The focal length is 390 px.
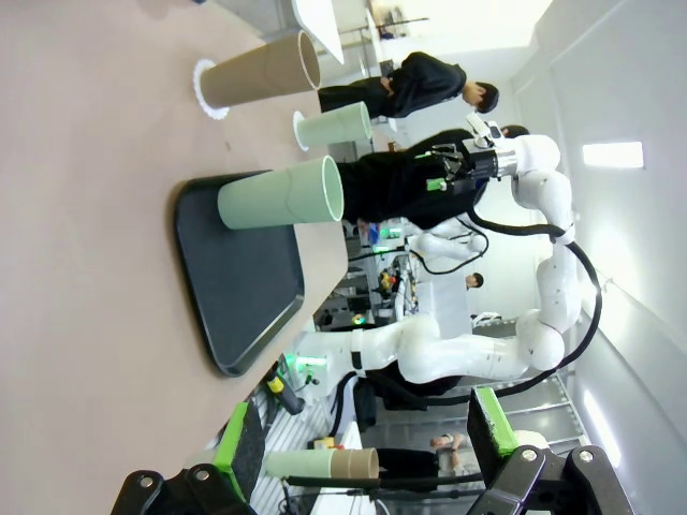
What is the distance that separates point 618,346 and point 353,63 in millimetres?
3545

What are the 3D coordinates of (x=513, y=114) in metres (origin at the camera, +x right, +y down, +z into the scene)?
(2.234, -1.960, 4.509)

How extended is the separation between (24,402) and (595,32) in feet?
11.937

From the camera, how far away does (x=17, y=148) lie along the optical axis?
22.4 cm

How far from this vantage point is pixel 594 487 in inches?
2.85

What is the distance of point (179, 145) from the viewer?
0.447 meters

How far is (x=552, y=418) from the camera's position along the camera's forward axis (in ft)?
11.229

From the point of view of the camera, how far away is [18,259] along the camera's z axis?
8.90 inches

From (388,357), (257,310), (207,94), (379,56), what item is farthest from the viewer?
(379,56)

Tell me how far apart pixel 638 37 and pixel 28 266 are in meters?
3.096

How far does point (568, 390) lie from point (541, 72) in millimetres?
3543

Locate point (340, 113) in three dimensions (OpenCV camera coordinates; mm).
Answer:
(-3, -332, 816)

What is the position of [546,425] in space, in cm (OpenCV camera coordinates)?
(207.9, 163.0, 336.8)

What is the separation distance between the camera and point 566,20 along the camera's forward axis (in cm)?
266.4

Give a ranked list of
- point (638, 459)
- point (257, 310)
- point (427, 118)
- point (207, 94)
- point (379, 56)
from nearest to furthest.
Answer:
point (207, 94), point (257, 310), point (638, 459), point (379, 56), point (427, 118)

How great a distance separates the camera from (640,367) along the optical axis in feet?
7.654

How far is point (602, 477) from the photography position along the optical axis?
75mm

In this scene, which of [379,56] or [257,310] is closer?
[257,310]

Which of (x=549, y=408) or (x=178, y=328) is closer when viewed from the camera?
(x=178, y=328)

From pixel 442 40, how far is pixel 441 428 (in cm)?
427.3

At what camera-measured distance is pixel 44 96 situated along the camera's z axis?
9.70 inches

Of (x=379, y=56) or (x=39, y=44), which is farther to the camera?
(x=379, y=56)

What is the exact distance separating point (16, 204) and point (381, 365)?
91.9 cm
